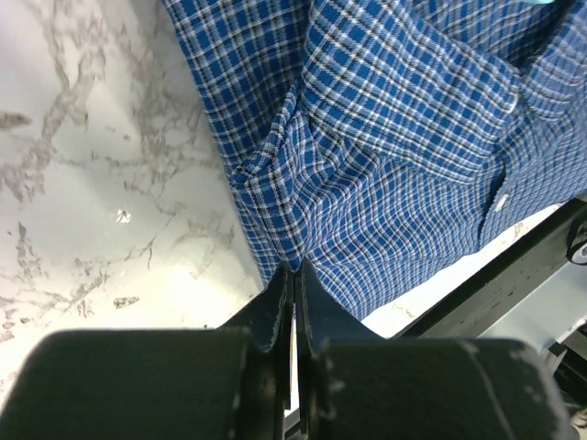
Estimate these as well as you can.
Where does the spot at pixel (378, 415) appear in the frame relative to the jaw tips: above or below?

below

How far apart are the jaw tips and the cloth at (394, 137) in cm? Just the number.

7.1

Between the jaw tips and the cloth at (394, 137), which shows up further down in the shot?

the jaw tips

